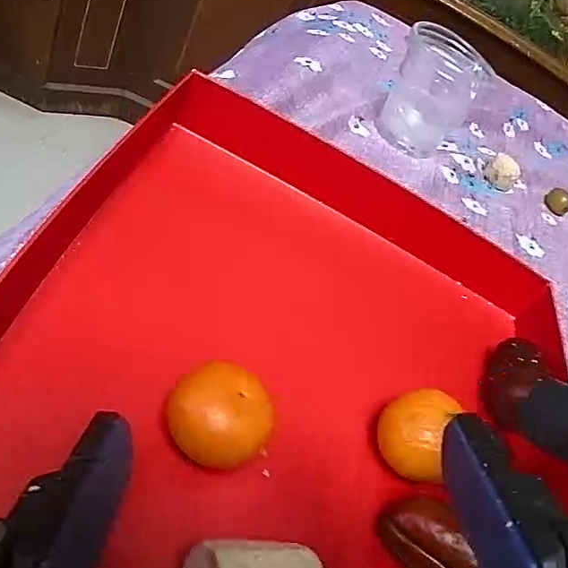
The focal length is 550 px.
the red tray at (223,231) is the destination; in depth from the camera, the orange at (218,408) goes farther
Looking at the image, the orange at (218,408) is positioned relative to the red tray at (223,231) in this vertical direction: down.
